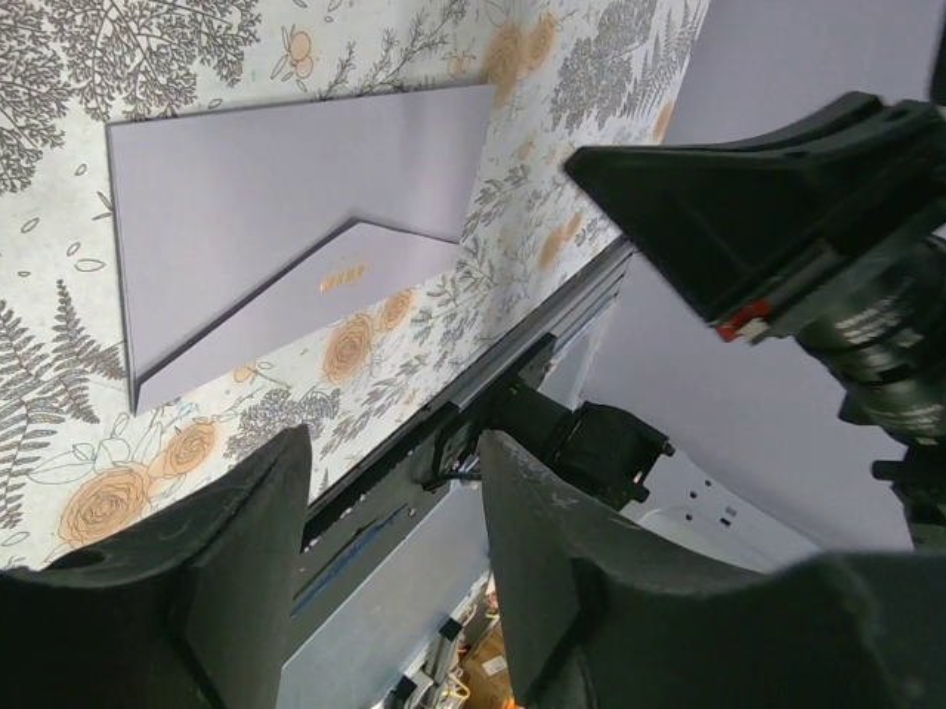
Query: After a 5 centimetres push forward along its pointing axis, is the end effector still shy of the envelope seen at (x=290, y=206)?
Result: yes
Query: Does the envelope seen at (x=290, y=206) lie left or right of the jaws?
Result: left
